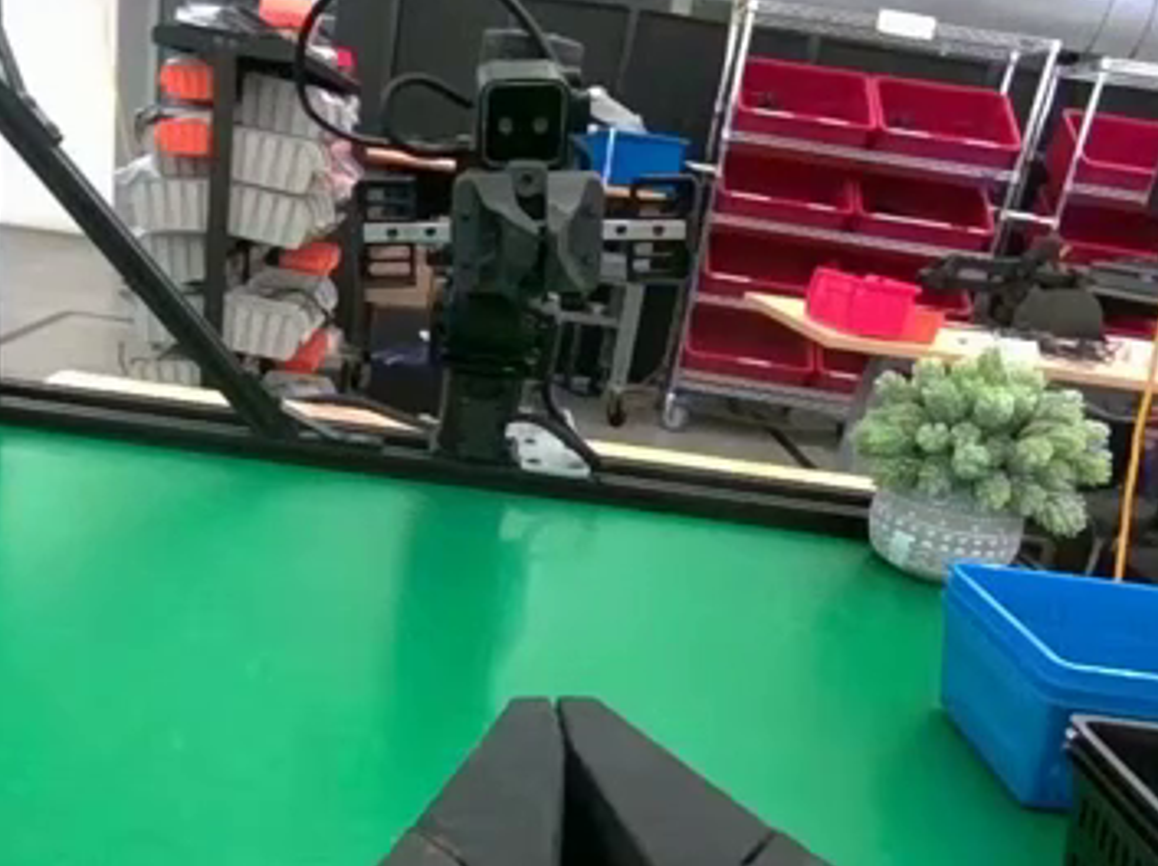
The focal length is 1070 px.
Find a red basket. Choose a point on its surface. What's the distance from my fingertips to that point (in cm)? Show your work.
Where the fingertips would meet: at (548, 743), depth ≈ 10.9 cm
Red basket: at (805, 103), depth ≈ 392.1 cm
Ahead = object depth − fingertip depth = 392.1 − 10.9 = 381.2 cm
Right of the fingertips ≈ 132.1 cm
Down from the fingertips ≈ -171.2 cm
Distance = √(ahead² + right² + down²) = √(381.2² + 132.1² + (-171.2)²) = 438.3 cm
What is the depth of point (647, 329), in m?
4.45
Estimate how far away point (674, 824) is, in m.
0.07
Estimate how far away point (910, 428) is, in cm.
65.4
